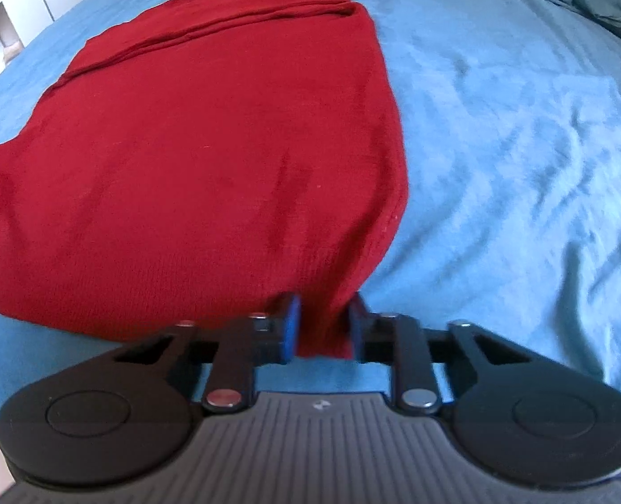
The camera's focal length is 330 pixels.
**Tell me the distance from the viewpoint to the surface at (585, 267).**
Depth: 13.9 cm.

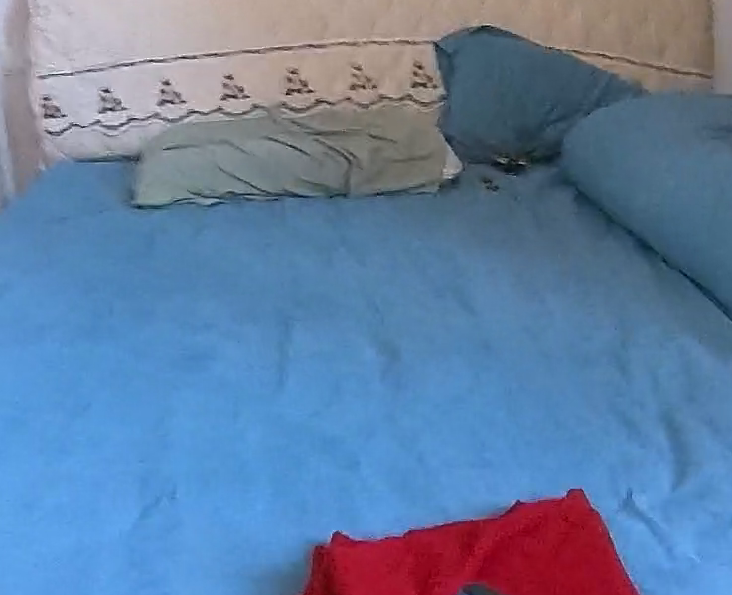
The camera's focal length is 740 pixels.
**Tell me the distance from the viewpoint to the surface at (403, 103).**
Depth: 173.0 cm.

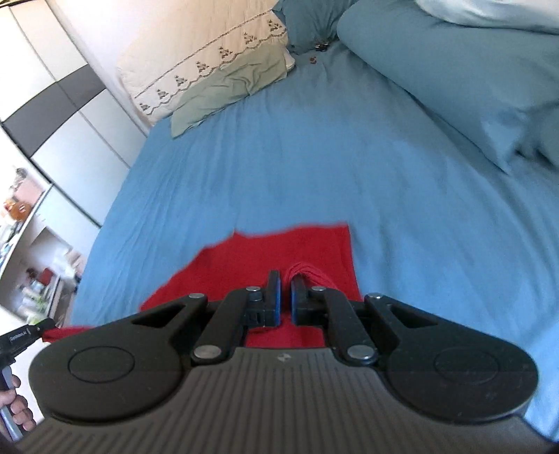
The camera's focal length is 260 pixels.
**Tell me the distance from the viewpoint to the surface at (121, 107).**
Depth: 131.3 cm.

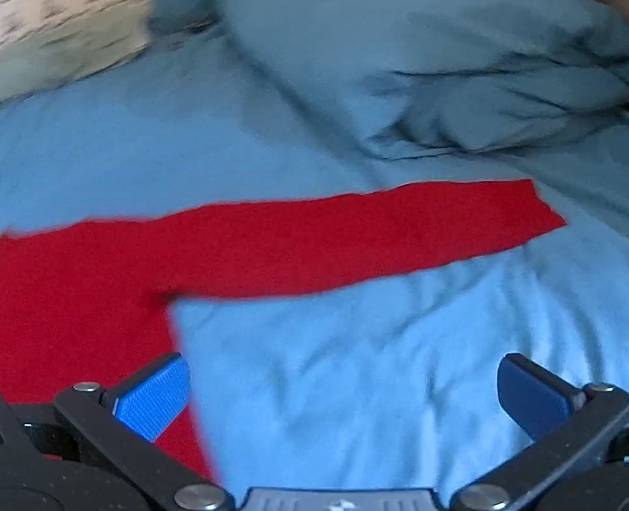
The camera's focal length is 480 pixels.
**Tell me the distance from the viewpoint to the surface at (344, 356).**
Depth: 35.4 cm.

